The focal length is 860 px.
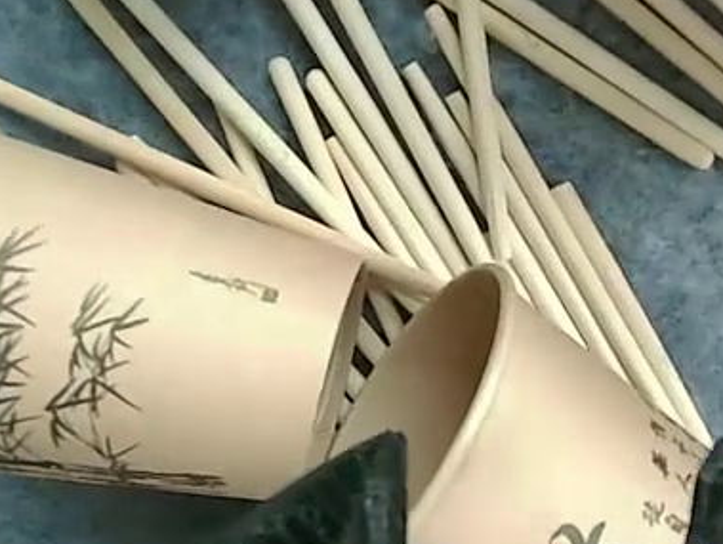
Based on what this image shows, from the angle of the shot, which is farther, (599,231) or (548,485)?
(599,231)

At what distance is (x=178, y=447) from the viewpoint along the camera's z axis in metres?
0.161

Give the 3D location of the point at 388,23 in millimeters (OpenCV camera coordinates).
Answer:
(7, -59, 209)

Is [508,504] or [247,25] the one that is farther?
[247,25]

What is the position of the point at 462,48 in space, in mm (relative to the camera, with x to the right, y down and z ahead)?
(24, -52, 200)

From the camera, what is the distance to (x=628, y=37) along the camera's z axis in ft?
0.665

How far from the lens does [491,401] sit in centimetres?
14.1

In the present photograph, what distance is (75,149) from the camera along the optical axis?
0.728 feet

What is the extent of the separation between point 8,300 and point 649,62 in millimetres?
148

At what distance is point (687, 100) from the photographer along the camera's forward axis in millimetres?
203

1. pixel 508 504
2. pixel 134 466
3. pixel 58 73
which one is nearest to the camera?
pixel 508 504

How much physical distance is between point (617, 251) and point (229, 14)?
110mm

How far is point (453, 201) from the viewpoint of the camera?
0.205 m

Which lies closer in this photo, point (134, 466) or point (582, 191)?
point (134, 466)

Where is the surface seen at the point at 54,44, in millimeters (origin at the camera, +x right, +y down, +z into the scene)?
(-73, -54, 218)

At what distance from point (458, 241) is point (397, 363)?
0.034 metres

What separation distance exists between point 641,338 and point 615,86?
0.062m

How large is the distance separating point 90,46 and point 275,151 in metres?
0.051

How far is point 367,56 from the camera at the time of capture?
202 mm

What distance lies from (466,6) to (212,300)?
9.1cm

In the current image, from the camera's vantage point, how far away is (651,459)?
156 mm

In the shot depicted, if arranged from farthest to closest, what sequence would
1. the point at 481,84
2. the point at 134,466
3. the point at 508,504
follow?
1. the point at 481,84
2. the point at 134,466
3. the point at 508,504

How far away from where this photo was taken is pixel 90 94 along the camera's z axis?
219 mm
